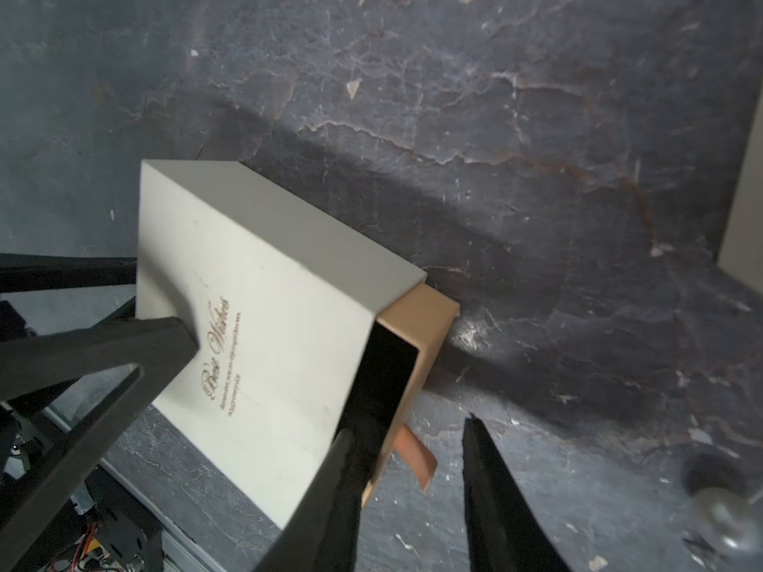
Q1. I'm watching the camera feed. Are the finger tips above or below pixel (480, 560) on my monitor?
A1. above

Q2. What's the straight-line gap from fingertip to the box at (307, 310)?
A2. roughly 5 cm

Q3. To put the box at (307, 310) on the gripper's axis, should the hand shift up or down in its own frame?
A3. up

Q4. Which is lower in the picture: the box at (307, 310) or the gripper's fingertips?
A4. the gripper's fingertips

